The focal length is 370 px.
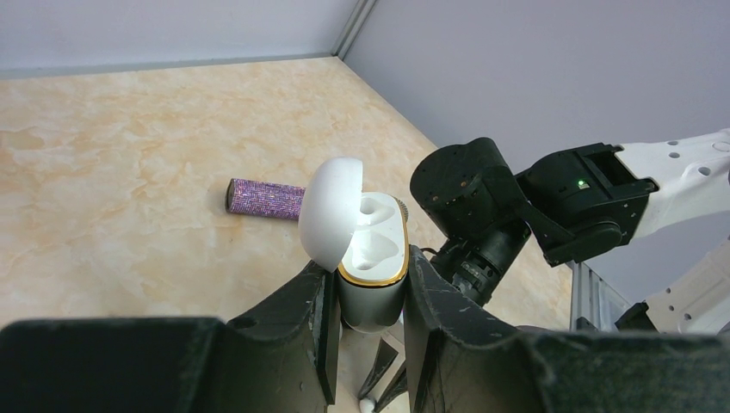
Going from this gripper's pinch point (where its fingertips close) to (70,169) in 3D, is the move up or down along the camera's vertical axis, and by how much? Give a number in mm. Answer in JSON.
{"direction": "up", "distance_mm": 54}

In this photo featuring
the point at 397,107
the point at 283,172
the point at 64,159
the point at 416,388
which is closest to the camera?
the point at 416,388

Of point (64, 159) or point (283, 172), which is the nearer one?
point (64, 159)

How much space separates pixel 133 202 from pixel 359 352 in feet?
0.867

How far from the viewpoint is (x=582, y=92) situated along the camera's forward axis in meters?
0.715

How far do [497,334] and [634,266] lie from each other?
89.9 cm

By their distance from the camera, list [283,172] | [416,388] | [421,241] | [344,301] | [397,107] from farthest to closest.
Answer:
[397,107] > [421,241] > [283,172] > [344,301] > [416,388]

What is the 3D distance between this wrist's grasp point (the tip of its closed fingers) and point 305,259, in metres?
0.283

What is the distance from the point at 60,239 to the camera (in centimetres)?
29.7

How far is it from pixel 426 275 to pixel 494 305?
0.487 meters

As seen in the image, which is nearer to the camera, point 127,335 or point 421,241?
point 127,335

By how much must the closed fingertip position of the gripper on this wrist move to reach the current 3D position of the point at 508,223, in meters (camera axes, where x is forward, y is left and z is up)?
(0.143, -0.108, 0.006)

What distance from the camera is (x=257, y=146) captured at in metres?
0.502

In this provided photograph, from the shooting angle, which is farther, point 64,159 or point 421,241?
point 421,241

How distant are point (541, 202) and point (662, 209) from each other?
84mm

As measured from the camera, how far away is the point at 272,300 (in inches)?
3.61

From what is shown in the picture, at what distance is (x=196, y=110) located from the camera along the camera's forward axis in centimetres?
48.6

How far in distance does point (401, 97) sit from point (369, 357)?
0.664 m

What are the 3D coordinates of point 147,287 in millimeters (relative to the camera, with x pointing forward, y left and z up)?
(309, 187, -68)

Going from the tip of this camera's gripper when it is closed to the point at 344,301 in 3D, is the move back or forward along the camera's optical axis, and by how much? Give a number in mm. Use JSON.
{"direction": "back", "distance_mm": 34}

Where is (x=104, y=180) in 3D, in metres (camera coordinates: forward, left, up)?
(0.351, 0.254, 0.025)

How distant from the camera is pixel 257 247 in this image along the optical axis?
39.6 centimetres

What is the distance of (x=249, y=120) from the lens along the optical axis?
0.530 meters

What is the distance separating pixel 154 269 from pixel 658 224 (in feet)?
1.357

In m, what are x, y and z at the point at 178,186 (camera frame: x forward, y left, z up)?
(0.393, 0.204, 0.021)

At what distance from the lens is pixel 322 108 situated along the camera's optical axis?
0.662 metres

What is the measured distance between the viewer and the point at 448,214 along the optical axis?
268 mm
